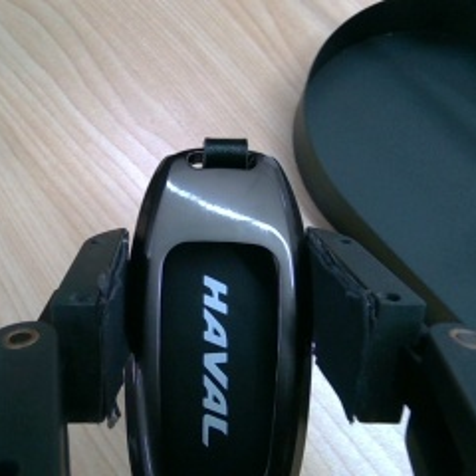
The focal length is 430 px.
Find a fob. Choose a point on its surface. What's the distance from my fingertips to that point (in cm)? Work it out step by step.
Where the fingertips would meet: pixel (213, 270), depth ≈ 11.2 cm
Fob: pixel (217, 371), depth ≈ 8.6 cm
Ahead = object depth − fingertip depth = 8.6 − 11.2 = -2.6 cm
Right of the fingertips ≈ -0.1 cm
Down from the fingertips ≈ 1.8 cm
Straight-line distance = √(ahead² + right² + down²) = √((-2.6)² + (-0.1)² + 1.8²) = 3.2 cm
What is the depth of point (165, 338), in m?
0.087
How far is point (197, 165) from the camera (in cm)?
10.8
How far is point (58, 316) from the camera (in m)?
0.072
